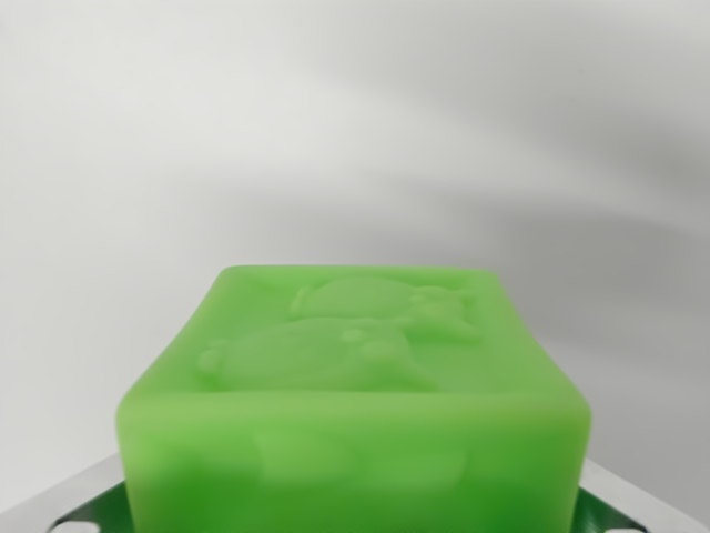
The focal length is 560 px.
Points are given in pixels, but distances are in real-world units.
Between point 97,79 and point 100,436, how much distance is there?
0.529 feet

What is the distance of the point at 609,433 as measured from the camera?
268 millimetres

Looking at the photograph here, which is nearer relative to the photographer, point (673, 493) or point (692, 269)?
point (692, 269)

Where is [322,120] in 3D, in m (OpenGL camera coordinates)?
(-0.017, 0.060, -0.228)

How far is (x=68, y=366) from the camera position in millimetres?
257

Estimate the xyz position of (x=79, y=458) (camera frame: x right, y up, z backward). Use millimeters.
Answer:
(-136, -90, -270)

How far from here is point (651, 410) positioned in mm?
265

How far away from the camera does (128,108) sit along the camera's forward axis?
0.742 ft

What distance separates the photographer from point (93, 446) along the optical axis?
268 millimetres

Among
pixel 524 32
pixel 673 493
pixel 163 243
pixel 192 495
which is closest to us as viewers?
pixel 192 495

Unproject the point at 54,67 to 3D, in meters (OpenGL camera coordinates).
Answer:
(-0.121, 0.079, -0.222)

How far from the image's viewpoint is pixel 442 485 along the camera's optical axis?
0.07m

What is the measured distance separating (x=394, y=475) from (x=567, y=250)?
7.67 inches

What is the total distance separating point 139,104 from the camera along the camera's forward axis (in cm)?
22.6

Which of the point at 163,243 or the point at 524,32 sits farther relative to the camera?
the point at 163,243

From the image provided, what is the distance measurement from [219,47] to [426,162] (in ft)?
0.31

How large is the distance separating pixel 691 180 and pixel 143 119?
22.6 cm

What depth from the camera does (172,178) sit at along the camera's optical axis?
23.4 cm

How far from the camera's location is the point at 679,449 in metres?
0.27

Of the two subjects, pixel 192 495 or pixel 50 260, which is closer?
pixel 192 495

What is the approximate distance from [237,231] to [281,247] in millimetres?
19

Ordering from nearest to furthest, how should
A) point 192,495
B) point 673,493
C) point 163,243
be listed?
point 192,495 < point 163,243 < point 673,493

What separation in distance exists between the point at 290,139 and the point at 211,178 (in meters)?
0.04
